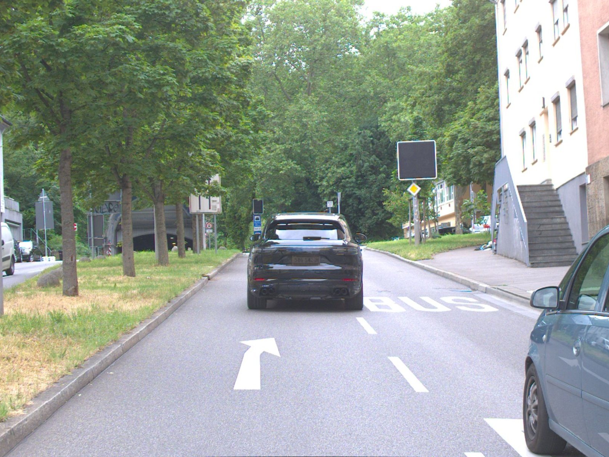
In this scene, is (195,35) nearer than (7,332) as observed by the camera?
No

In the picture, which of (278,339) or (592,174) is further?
(592,174)

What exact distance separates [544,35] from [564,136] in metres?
4.72

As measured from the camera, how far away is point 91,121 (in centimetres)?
2267

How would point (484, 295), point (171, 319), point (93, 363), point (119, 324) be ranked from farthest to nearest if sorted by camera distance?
point (484, 295), point (171, 319), point (119, 324), point (93, 363)

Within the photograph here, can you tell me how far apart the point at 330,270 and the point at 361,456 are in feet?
41.9

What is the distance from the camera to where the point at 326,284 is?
68.7 ft

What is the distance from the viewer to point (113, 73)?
2053 cm

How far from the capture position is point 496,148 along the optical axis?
2031 inches

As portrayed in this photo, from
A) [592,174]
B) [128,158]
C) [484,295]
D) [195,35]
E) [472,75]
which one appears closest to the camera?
[195,35]

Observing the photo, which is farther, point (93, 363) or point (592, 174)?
point (592, 174)

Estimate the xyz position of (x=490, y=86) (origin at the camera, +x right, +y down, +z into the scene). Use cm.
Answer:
(813, -617, 5717)

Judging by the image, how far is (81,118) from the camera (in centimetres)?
2231

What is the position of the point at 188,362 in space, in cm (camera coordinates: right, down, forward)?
(-124, 142, 1390)

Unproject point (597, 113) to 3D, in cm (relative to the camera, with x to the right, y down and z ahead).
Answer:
(733, -286, 3266)

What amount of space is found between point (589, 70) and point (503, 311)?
12299 mm

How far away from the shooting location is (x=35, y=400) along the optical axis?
9897 mm

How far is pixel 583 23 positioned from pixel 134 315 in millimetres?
19036

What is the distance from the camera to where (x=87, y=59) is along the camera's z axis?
794 inches

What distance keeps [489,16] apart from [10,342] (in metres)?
45.8

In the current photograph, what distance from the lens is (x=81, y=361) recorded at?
12382 millimetres

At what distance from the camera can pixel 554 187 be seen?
3810 centimetres

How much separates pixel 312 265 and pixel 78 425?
38.5ft
